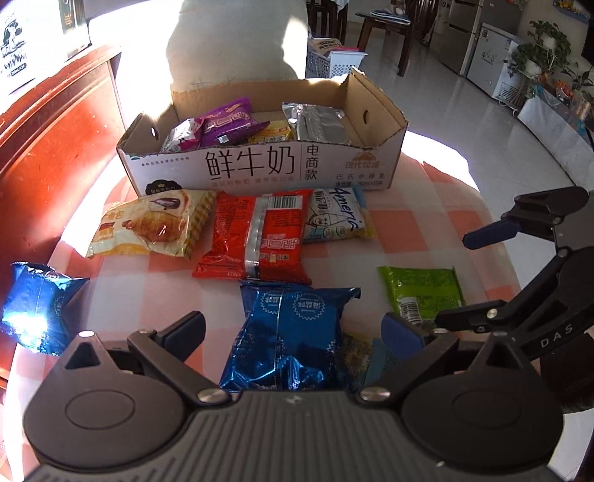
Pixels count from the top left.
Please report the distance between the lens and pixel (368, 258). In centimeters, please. Estimated at 25.1 cm.
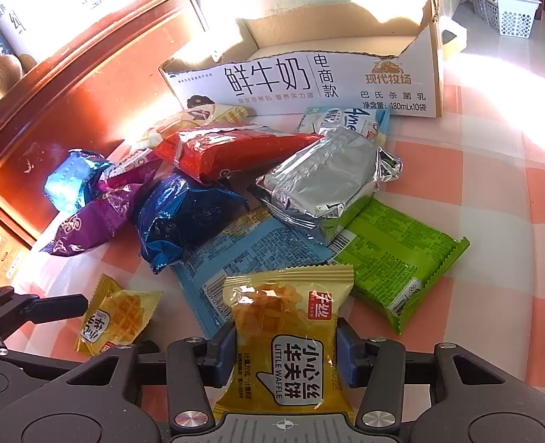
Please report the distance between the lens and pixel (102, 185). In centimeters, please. Estimated at 31.6 cm.
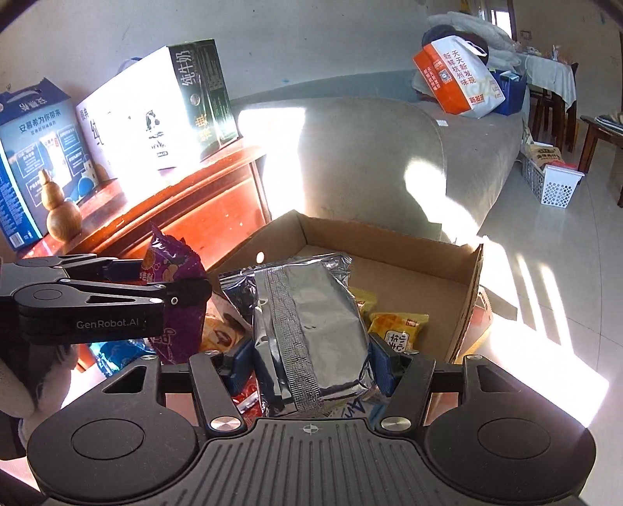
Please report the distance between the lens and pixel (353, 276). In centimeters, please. Estimated at 39.9 cm.
